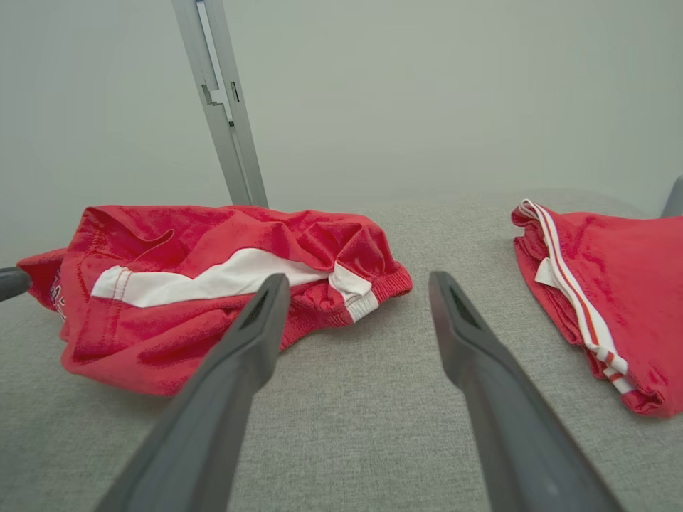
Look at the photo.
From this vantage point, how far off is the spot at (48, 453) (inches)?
roughly 7.9 in

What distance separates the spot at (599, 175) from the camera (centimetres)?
roughly 73.7 cm

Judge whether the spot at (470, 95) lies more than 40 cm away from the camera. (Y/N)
Y

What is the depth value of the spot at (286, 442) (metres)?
roughly 0.195 m

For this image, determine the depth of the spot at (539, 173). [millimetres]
roughly 734 mm

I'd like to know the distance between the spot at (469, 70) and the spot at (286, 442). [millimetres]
roughly 673 mm

